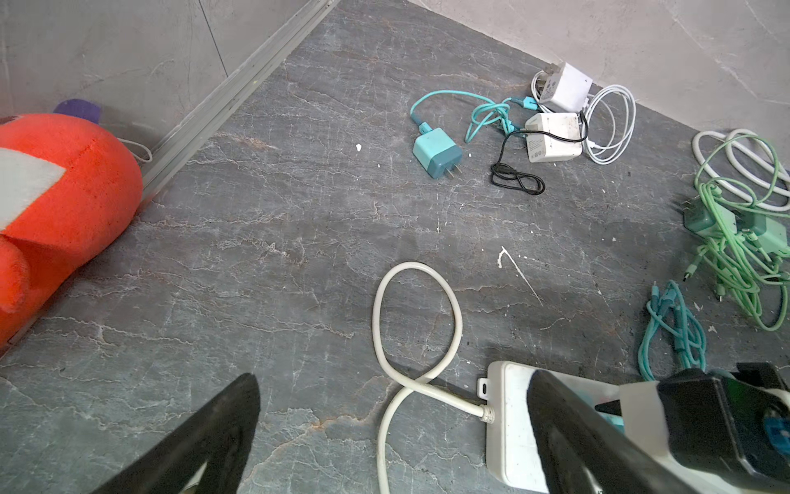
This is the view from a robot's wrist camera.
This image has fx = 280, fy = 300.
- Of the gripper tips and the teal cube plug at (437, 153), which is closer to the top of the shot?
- the teal cube plug at (437, 153)
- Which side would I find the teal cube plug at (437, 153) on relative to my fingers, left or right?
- right
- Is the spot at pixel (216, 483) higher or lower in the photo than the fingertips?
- lower
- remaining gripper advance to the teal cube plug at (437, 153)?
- ~259 mm
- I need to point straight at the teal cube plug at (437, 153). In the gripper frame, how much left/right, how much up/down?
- 52 mm right; 23 mm up
